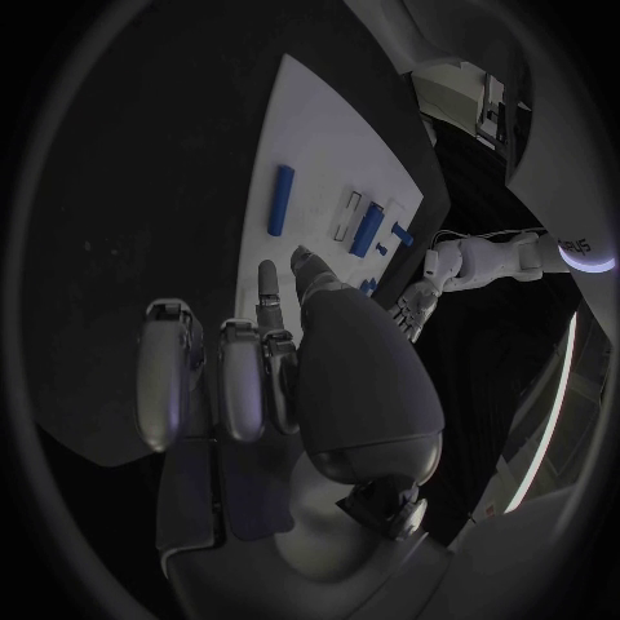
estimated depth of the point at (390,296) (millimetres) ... 622
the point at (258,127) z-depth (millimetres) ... 104
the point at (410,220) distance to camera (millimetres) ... 344
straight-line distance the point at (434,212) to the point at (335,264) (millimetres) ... 444
